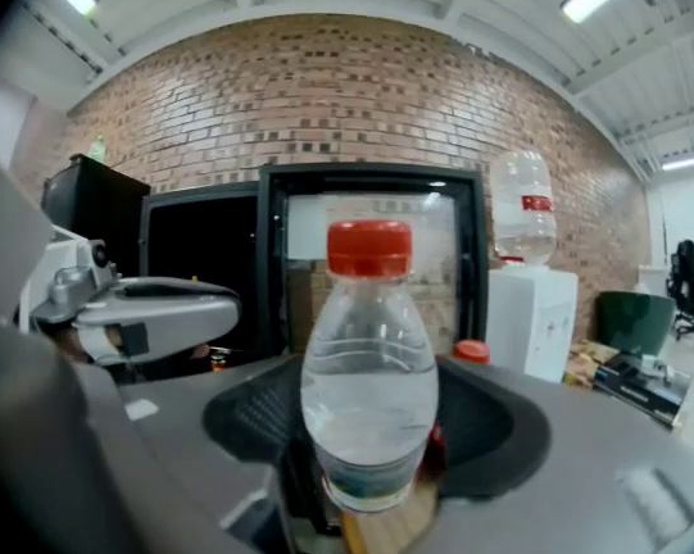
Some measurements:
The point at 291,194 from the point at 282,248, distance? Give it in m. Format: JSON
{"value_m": 0.091}
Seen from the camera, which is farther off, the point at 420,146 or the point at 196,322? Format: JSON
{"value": "point at 420,146"}
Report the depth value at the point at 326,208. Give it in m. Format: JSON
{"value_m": 0.309}
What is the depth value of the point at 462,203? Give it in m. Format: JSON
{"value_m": 0.279}
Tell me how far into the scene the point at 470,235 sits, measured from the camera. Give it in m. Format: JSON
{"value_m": 0.277}
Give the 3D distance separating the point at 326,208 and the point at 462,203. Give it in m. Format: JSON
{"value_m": 0.232}
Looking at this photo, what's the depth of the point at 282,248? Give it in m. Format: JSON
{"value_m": 0.311}
